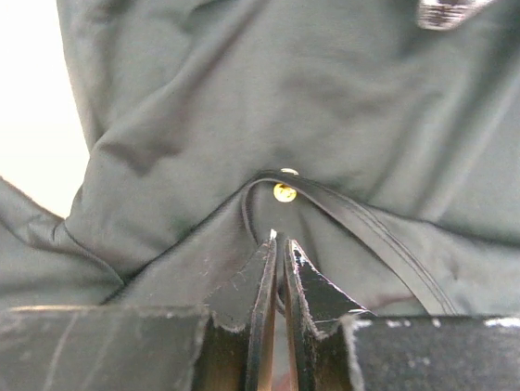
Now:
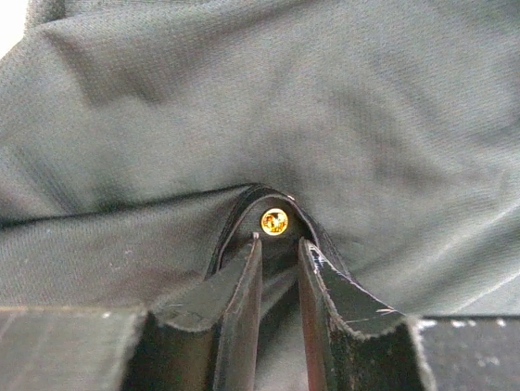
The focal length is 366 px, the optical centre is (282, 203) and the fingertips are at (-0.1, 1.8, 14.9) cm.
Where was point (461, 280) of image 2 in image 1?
[448, 161]
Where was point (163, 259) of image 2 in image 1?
[229, 252]
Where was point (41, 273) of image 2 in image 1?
[163, 298]
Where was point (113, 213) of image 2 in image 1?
[184, 239]
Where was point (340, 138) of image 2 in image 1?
[303, 110]
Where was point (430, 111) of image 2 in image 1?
[352, 58]
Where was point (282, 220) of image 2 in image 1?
[290, 188]
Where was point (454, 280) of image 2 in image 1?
[443, 164]
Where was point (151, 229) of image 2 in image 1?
[212, 237]
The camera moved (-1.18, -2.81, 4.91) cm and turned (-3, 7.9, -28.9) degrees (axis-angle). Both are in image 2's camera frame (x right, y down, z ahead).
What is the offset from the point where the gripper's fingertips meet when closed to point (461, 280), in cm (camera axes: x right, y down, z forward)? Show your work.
In image 1: (448, 161)
Lens distortion: small
With the camera's turn undone = (448, 161) rotated by (3, -7.9, 28.9) degrees = (397, 214)
Disparity in y = 214 - 280 = -66 px
Pixels from centre = 214 - 203 = 11 px
Depth = (focal length * move down - pixels from centre * move ahead) / disparity = (366 * (-2.81) - 11 * 4.91) / (-66) = (-1028.46 - 54.01) / (-66) = -1082.47 / (-66) = 16.4 cm
Right of the camera = (x - centre x) * depth / focal length = (461 - 282) * 16.4 / 366 = 8.0 cm
Down from the camera = (y - centre y) * depth / focal length = (280 - 203) * 16.4 / 366 = 3.5 cm
From the fingertips = (right, down, depth) - fingertips = (8.0, 3.5, 16.4) - (-0.1, 1.8, 14.9) = (8.1, 1.7, 1.5) cm
Would the fingertips close on that exact spot? no
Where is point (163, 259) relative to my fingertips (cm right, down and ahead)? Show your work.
In image 1: (229, 252)
Lens distortion: small
With the camera's turn undone = (229, 252) rotated by (3, -7.9, 28.9) degrees = (165, 189)
Disparity in y = 189 - 259 = -70 px
Pixels from centre = 189 - 203 = -14 px
Depth = (focal length * move down - pixels from centre * move ahead) / disparity = (366 * (-2.81) - (-14) * 4.91) / (-70) = (-1028.46 - (-68.74)) / (-70) = -959.72 / (-70) = 13.7 cm
Right of the camera = (x - centre x) * depth / focal length = (163 - 282) * 13.7 / 366 = -4.5 cm
Down from the camera = (y - centre y) * depth / focal length = (259 - 203) * 13.7 / 366 = 2.1 cm
From the fingertips = (right, down, depth) - fingertips = (-4.5, 2.1, 13.7) - (-0.1, 1.8, 14.9) = (-4.4, 0.3, -1.2) cm
Would the fingertips close on that exact spot? maybe
